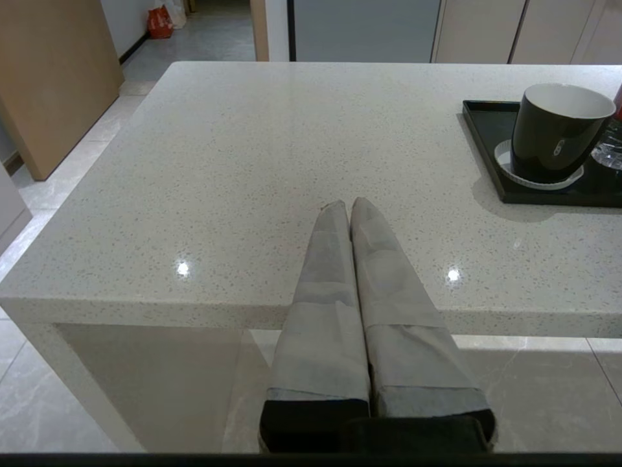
| the surface at (x=111, y=70) camera distance (millimetres) | 2555 |
| measured depth of the tray at pixel (x=606, y=191) (millimetres) | 496 |
| depth of the surface at (x=5, y=68) (millimetres) | 1614 |
| camera range to the surface at (x=435, y=111) (millimetres) | 663 |
| nearer of the surface at (x=459, y=179) and the surface at (x=131, y=30) | surface at (x=459, y=179) |
| the surface at (x=306, y=115) distance from viewpoint (millimetres) | 651 |
